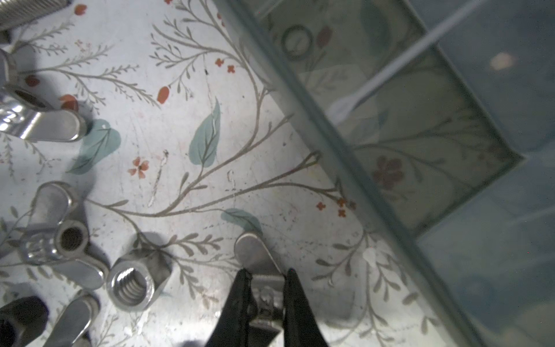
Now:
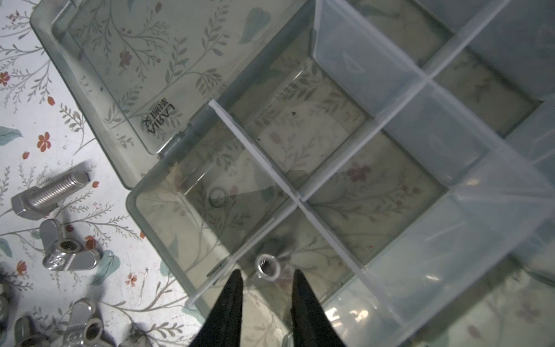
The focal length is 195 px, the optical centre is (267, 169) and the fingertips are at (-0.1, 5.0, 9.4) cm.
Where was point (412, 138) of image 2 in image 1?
out of view
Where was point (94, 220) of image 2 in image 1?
[78, 70]
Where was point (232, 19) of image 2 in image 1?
out of view
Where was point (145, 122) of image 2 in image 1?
out of view
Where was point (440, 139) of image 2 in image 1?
out of view
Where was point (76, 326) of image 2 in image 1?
[43, 225]
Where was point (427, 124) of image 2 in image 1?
out of view
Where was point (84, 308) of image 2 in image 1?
[59, 198]
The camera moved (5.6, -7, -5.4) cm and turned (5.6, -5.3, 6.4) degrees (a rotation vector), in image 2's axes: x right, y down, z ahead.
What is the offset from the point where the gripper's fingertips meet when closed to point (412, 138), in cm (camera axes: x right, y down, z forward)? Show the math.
Same point in image 1: out of view, so can't triangulate
Depth ≈ 11.7 cm
Right of the camera ≈ 8.8 cm
Down from the camera ≈ -1.7 cm
Offset = (right, down, depth) - fingertips = (8.8, -1.7, 11.7) - (-0.1, 5.0, 9.4) = (8.9, -6.7, 2.3) cm
Between the fingers? no
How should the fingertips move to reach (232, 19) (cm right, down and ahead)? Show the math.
Same point in image 1: out of view, so can't triangulate
Depth ≈ 15.8 cm
Right of the camera ≈ -2.8 cm
Down from the camera ≈ -11.3 cm
Offset = (right, down, depth) - fingertips = (-2.8, -11.3, 15.8) - (-0.1, 5.0, 9.4) = (-2.7, -16.3, 6.4) cm
Between the fingers? no
